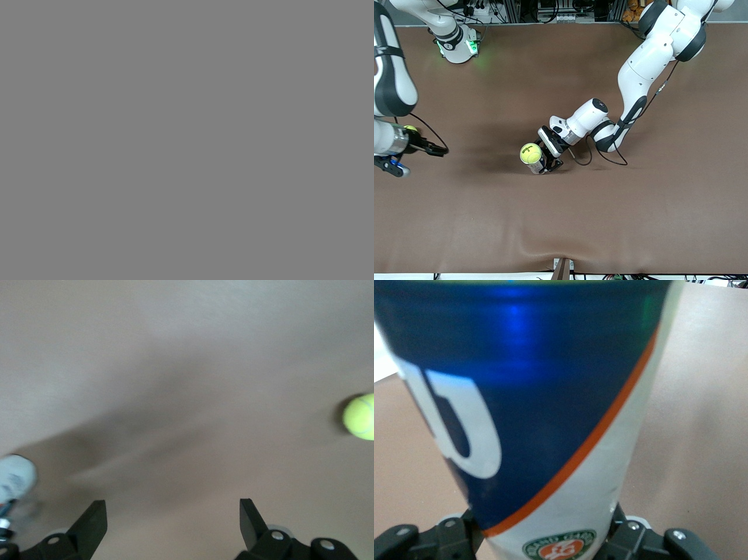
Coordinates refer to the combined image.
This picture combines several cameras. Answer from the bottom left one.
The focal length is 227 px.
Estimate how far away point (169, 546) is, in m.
0.48
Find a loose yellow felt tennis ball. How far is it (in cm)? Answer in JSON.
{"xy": [359, 415], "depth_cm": 30.9}
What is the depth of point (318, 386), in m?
0.34
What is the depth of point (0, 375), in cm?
34.7
